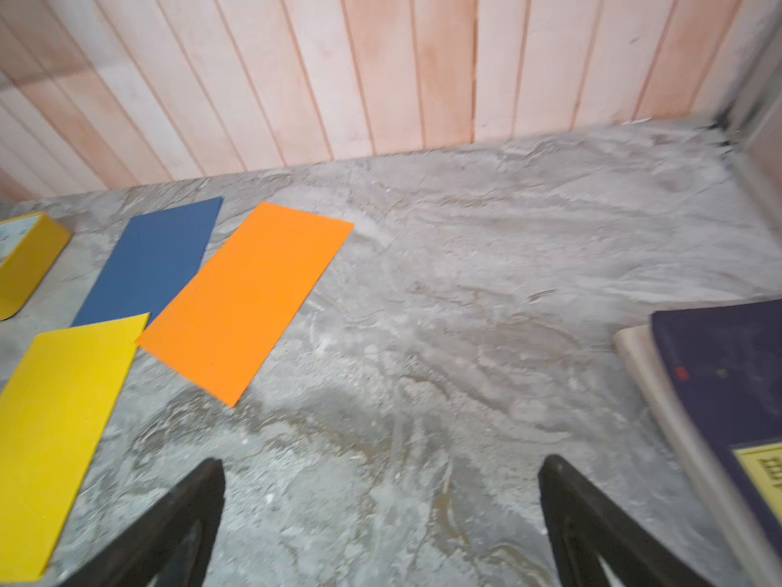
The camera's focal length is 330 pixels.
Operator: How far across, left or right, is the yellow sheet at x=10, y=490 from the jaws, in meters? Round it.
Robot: Left by 0.32 m
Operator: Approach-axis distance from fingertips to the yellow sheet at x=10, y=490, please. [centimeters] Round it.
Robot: 11 cm
